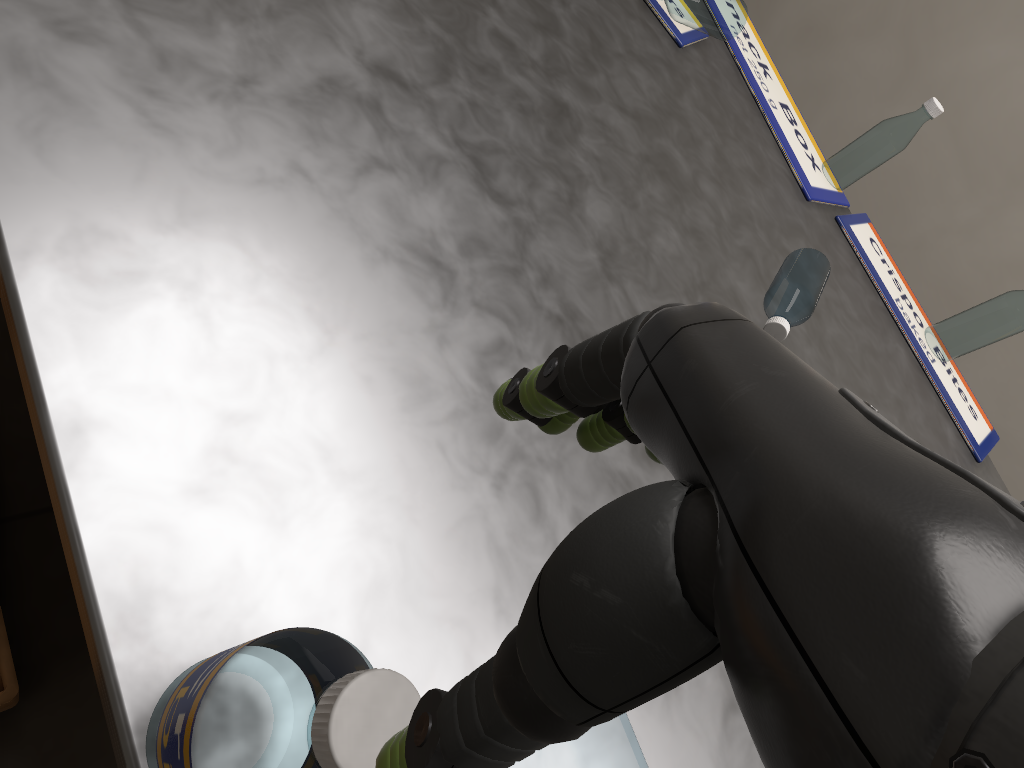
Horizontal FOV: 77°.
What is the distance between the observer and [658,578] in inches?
3.69

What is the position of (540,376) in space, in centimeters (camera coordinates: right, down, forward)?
(0.8, -0.2, 18.7)

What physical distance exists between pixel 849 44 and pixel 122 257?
7.974 ft

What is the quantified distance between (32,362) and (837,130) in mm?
2455

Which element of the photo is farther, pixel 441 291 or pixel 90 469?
pixel 441 291

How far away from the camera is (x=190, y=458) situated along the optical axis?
15.53 inches

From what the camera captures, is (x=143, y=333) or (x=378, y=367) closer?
(x=143, y=333)

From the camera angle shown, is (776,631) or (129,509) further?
(129,509)

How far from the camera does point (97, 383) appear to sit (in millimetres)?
382

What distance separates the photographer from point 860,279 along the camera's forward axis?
3.762 ft

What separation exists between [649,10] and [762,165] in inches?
12.80

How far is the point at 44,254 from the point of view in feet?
1.292

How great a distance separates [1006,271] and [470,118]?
6.437 feet

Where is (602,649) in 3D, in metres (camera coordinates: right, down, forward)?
(0.014, 0.041, 0.100)

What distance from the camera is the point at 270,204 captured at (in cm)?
50.1

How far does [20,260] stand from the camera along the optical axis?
385mm

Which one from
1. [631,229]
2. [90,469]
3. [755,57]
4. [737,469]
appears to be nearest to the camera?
[737,469]

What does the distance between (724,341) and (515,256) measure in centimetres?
53.8

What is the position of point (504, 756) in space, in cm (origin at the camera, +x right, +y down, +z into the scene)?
(-0.1, 7.4, 12.7)

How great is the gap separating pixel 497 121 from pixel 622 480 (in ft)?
1.367

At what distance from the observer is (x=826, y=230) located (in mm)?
1148

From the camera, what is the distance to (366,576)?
1.402 feet

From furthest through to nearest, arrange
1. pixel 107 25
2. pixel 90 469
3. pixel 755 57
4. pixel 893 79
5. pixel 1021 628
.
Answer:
pixel 893 79 > pixel 755 57 > pixel 107 25 > pixel 90 469 > pixel 1021 628
